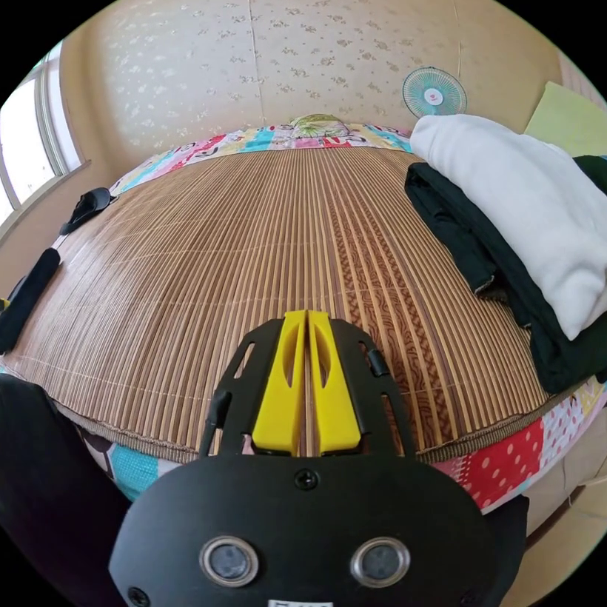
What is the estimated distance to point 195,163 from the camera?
2.332 ft

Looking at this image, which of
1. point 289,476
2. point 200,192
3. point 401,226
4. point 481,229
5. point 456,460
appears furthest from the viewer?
point 200,192

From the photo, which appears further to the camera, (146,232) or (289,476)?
(146,232)

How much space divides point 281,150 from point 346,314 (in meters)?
0.764

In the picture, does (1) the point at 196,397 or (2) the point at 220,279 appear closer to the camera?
(1) the point at 196,397

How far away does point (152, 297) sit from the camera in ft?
0.744

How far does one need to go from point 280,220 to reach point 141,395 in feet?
0.982

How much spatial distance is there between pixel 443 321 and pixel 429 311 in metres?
0.018

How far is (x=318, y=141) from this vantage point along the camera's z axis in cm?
77.2

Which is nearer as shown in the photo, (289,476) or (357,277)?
(289,476)

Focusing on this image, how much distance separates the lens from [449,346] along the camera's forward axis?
0.165 meters

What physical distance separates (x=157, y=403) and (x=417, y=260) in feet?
1.081

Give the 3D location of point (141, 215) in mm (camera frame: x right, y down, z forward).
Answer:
(-417, -237, 419)

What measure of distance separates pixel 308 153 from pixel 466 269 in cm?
65.2

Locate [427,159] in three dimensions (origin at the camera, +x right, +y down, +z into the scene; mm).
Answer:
(197, -236, 256)

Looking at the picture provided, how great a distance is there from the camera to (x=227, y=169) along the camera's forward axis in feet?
1.826

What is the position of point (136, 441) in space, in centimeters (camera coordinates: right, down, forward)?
(-15.1, 11.9, 12.3)

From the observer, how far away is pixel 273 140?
84.6 centimetres

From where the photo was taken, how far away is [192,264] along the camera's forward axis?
261 mm

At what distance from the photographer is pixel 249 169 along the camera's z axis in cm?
53.1

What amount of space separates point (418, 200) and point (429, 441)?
1.263ft

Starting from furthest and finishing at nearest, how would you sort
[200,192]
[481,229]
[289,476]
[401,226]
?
[200,192] > [401,226] > [481,229] > [289,476]

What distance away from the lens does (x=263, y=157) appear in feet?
2.034
